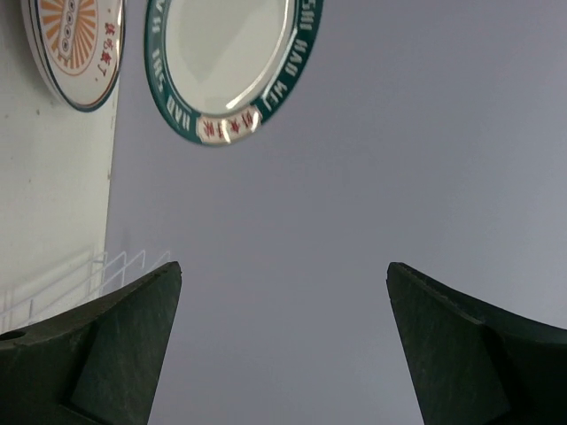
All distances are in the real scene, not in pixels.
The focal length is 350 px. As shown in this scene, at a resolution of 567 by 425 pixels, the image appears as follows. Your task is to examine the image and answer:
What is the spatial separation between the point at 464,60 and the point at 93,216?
0.615m

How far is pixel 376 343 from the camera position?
0.660 metres

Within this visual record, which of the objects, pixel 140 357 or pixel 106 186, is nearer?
pixel 140 357

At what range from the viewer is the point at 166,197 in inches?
23.14

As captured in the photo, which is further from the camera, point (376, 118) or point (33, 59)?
point (376, 118)

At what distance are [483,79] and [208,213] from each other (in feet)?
1.607

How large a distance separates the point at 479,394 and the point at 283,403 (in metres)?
0.701

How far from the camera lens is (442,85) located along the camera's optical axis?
54.1cm

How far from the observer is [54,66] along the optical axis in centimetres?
34.3

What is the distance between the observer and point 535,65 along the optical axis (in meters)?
0.518

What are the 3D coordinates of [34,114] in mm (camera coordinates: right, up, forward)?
(-254, 100, 345)

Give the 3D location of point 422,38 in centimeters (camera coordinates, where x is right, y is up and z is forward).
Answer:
(20.6, 27.1, 53.0)

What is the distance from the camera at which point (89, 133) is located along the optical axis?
0.466 m

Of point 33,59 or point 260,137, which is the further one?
point 260,137

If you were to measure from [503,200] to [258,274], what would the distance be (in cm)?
43.0

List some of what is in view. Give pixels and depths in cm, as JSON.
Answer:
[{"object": "orange sunburst", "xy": [75, 45], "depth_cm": 38.1}]

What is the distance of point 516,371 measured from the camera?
6.6 cm

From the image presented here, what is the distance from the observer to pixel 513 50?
0.520 m
